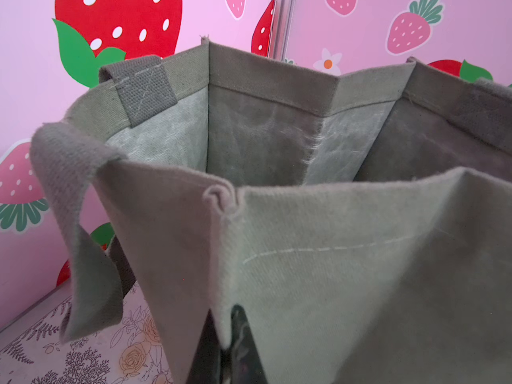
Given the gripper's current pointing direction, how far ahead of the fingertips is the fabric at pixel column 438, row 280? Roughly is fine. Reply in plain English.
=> For the fingertips to be even with the fabric at pixel column 438, row 280, the arm must advance 2cm.
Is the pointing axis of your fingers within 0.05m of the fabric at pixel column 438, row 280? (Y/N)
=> N
